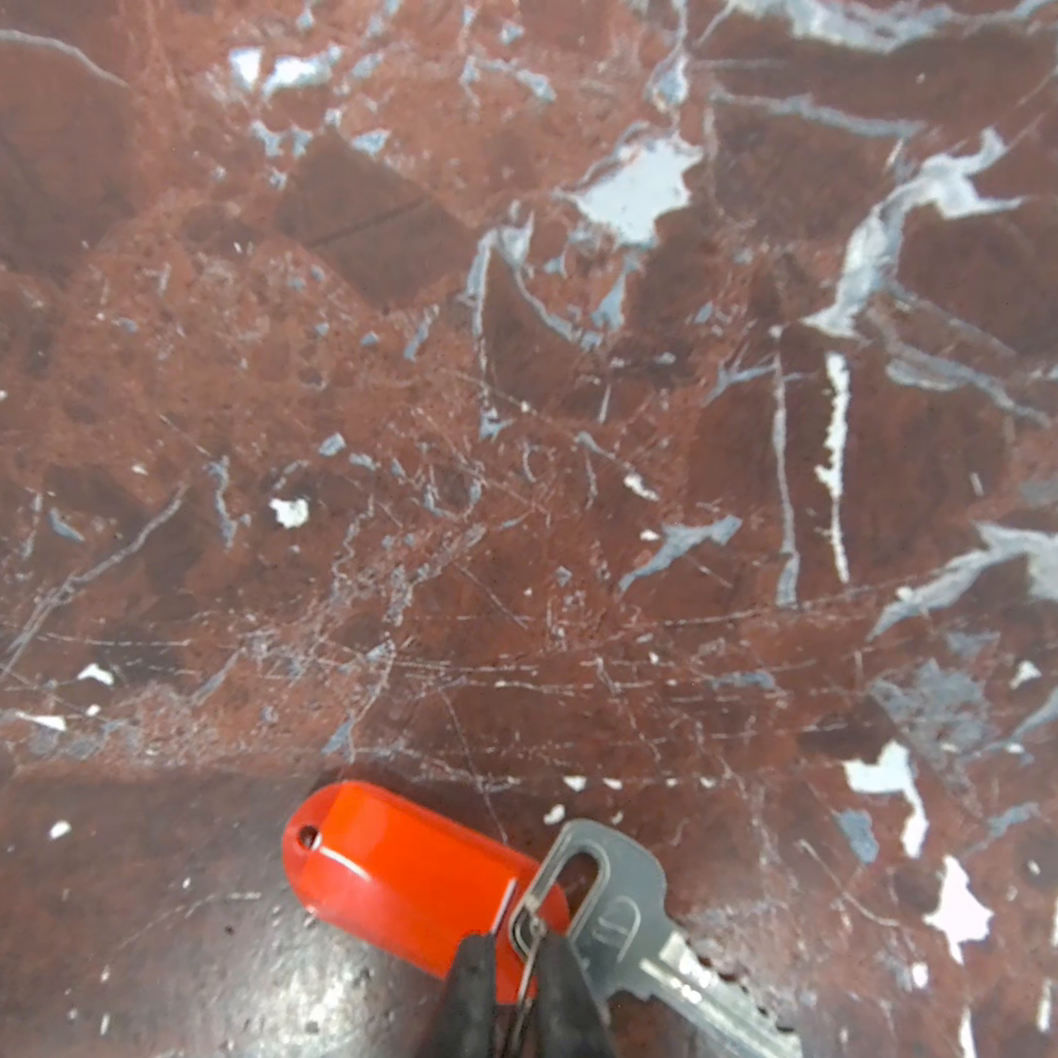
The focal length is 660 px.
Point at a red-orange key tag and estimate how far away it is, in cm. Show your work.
Location: (417, 884)
Edges: (286, 825), (499, 924)
Span in the image = √((499 − 286)² + (924 − 825)²) = 235 px
Actual span ≈ 3.7 cm
Distance = focal length × actual span / span in the image = 660 × 3.7 / 235 = 10.4 cm
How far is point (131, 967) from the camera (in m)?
0.113
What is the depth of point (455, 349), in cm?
11.3
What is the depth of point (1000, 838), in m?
0.108
